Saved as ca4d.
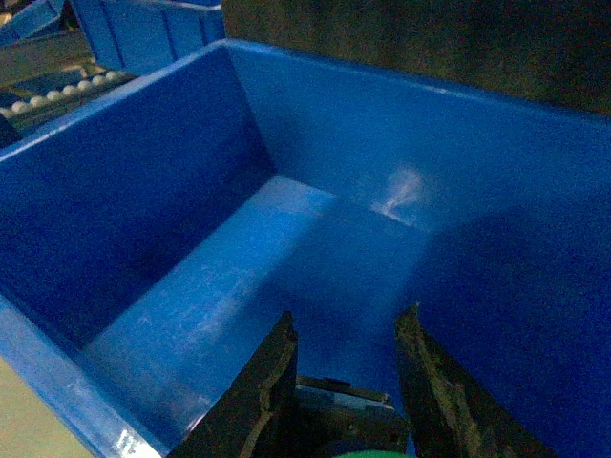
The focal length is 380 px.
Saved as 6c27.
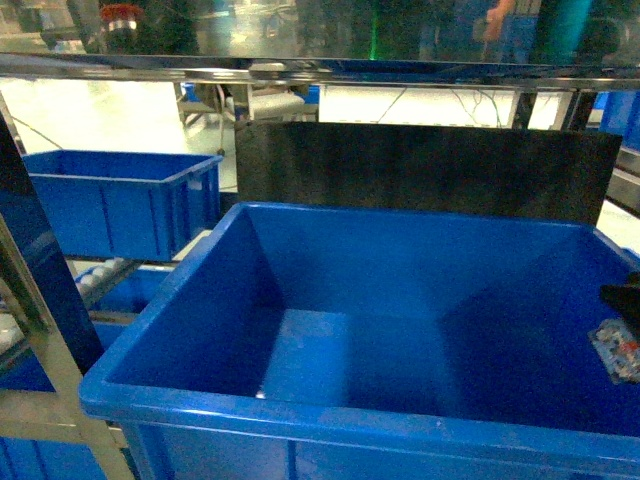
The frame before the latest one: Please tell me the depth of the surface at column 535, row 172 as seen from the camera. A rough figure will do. The surface at column 535, row 172 lies at roughly 32 centimeters from the camera.
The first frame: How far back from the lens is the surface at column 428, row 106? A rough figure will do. Seen from the camera, the surface at column 428, row 106 lies at a depth of 34 centimeters.
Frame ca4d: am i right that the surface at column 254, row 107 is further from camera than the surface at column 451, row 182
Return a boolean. True
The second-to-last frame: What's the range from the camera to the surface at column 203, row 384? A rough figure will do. The camera is separated from the surface at column 203, row 384 by 33 centimeters.
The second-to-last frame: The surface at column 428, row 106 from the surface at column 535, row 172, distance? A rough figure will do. The surface at column 535, row 172 lies at a distance from the surface at column 428, row 106 of about 11 centimeters.
